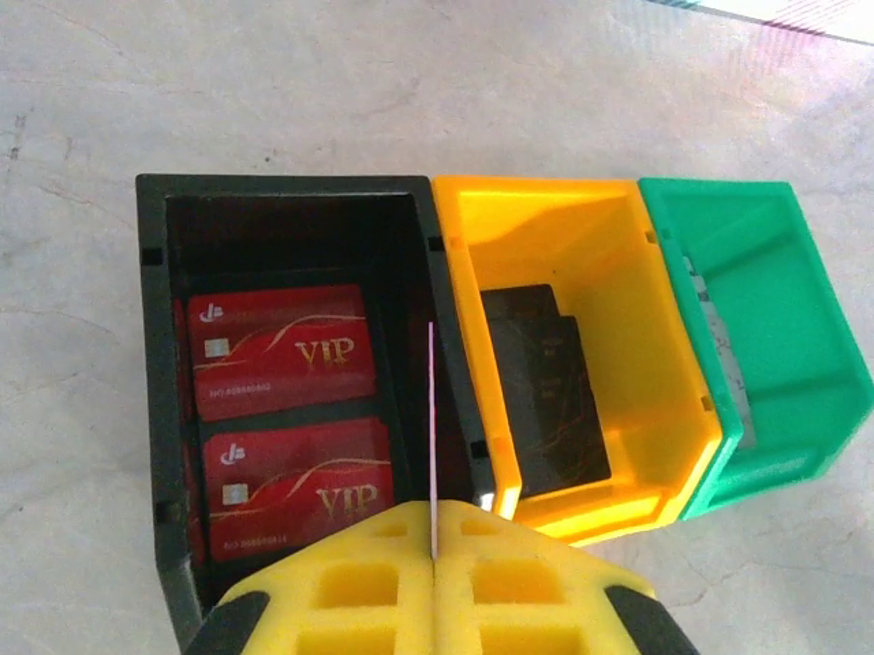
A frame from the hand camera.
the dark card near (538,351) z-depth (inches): 12.5
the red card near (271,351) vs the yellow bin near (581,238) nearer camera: red card
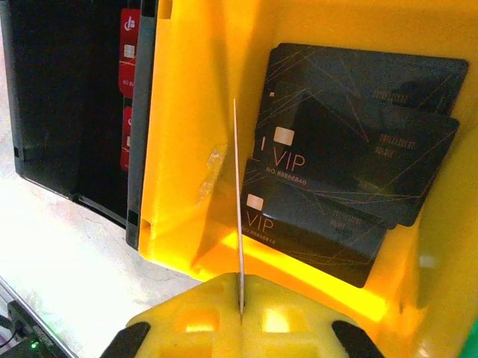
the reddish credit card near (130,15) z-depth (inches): 7.9
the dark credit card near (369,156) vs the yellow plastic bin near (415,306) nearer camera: yellow plastic bin
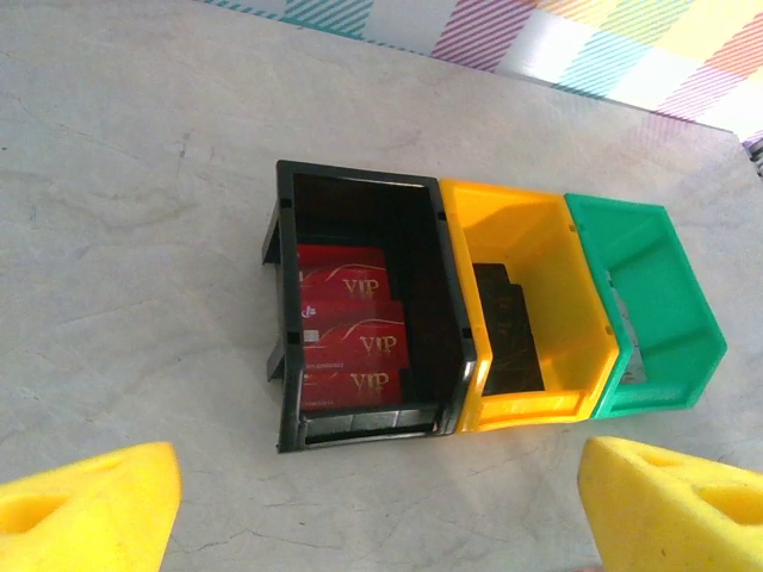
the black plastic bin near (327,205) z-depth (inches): 13.6
